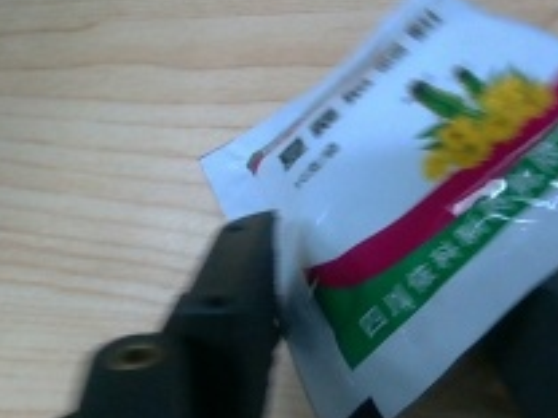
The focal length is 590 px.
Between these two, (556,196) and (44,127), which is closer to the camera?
(556,196)

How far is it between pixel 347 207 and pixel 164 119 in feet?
0.267

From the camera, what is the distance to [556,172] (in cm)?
7.9

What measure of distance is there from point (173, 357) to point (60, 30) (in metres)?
0.150

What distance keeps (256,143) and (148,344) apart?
75 mm

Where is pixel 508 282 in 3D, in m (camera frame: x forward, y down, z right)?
(0.072, 0.009, 0.029)

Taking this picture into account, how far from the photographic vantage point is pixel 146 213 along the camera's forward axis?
0.143 meters

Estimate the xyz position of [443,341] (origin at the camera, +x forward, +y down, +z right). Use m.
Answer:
(0.074, 0.017, 0.022)

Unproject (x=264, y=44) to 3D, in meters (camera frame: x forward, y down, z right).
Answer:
(0.160, -0.044, -0.004)

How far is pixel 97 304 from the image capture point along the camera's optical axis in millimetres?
134

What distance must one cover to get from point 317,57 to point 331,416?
0.100 m

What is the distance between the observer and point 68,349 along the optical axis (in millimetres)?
131

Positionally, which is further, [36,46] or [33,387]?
[36,46]

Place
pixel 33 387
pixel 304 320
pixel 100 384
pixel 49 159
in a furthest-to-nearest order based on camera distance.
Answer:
pixel 49 159 → pixel 33 387 → pixel 304 320 → pixel 100 384

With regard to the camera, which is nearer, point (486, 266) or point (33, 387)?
point (486, 266)

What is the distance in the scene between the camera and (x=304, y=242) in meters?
0.093

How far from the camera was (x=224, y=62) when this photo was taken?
0.161 meters

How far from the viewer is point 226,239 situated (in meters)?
0.091

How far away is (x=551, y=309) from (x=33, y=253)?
0.398 ft

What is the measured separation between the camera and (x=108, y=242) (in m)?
0.142

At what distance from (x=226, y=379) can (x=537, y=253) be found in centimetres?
4.3

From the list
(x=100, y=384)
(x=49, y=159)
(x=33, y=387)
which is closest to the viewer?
(x=100, y=384)

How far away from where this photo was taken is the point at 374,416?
76mm
